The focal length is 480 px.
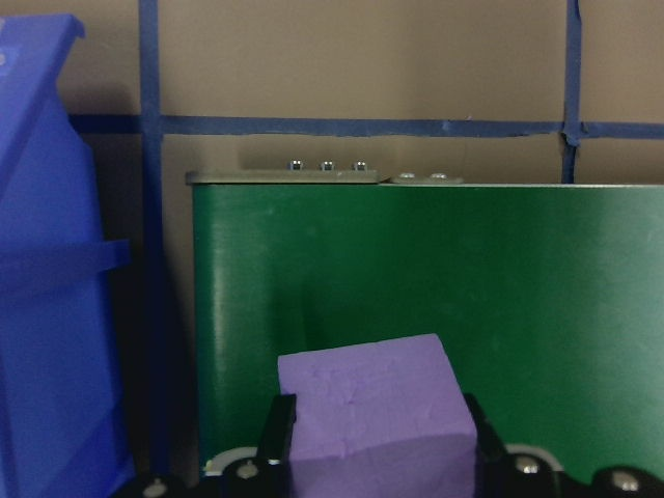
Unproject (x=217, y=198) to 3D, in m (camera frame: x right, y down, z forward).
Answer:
(-0.049, -0.021, 0.198)

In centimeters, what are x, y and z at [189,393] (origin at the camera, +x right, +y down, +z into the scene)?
(-8.3, 8.2, 27.2)

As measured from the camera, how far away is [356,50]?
26.8cm

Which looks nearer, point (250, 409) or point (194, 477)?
point (250, 409)

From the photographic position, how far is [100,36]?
254 mm

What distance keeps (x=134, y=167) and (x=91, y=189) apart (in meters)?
0.027

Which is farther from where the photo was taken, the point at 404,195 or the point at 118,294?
the point at 118,294

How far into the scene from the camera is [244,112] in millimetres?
265

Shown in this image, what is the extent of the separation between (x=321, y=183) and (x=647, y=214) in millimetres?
153

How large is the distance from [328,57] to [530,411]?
0.210m

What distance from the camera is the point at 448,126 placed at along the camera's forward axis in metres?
0.278

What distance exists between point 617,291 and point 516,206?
0.064m

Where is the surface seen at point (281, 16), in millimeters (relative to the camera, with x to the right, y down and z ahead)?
(-30, -128, 262)

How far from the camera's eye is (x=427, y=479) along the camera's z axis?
13.2 centimetres

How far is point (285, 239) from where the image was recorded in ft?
0.669

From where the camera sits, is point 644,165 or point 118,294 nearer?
point 118,294

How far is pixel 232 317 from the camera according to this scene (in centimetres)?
20.5

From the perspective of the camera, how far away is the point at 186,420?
0.895ft

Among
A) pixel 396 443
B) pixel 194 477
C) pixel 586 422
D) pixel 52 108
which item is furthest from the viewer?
pixel 194 477

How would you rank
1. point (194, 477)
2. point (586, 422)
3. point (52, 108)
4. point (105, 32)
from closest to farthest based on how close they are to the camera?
point (52, 108) → point (586, 422) → point (105, 32) → point (194, 477)

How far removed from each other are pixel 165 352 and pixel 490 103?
23.4 cm

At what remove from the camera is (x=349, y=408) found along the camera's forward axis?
14.2 centimetres

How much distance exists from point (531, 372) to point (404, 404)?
106mm
